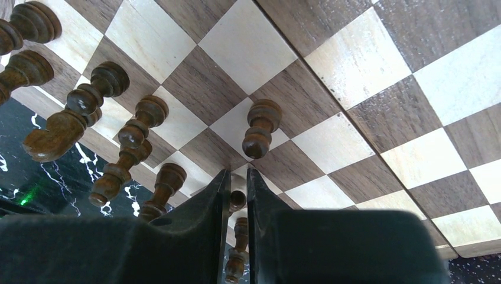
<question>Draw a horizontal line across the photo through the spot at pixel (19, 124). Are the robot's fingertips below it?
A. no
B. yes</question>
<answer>B</answer>
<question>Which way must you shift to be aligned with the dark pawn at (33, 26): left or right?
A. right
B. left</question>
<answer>B</answer>
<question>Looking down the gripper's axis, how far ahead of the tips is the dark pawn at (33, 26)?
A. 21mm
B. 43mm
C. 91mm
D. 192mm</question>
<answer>A</answer>
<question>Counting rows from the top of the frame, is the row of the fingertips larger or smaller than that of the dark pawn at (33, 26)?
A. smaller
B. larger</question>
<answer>B</answer>
